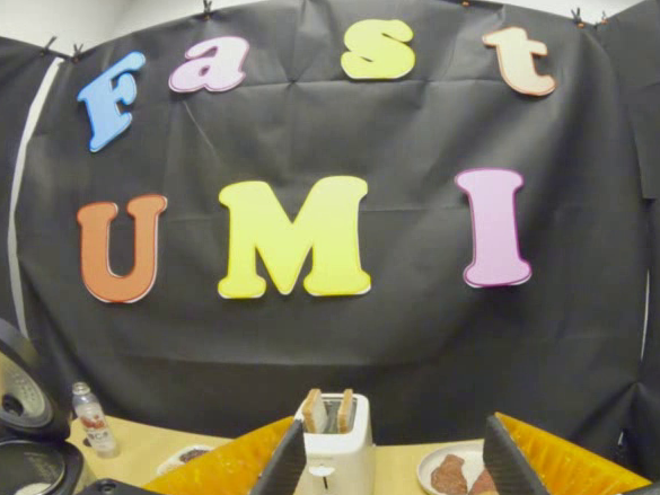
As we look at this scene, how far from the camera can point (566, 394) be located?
71.7 centimetres

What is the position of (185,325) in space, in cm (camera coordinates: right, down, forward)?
(-36.4, 20.6, 83.1)

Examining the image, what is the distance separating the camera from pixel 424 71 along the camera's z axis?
0.870m

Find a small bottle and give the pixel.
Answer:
[88,420]

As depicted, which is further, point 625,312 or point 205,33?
point 205,33

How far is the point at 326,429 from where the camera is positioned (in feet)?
1.757

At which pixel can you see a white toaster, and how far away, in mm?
[335,465], 428 mm

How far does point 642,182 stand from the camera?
2.406 feet

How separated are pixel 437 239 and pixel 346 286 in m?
0.241

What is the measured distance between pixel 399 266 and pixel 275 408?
486 mm

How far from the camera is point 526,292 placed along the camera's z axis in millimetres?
763

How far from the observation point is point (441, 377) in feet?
2.494

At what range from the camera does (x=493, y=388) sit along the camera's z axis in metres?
0.745

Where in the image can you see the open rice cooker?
[16,473]

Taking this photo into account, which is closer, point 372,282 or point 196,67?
point 372,282

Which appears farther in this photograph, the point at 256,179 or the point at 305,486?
the point at 256,179

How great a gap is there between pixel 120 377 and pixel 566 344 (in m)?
1.198

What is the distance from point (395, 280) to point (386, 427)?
0.406 meters

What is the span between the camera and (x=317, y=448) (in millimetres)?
441

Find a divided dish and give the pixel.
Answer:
(183,454)

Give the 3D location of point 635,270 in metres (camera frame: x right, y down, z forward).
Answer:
(0.814, 0.045, 0.719)
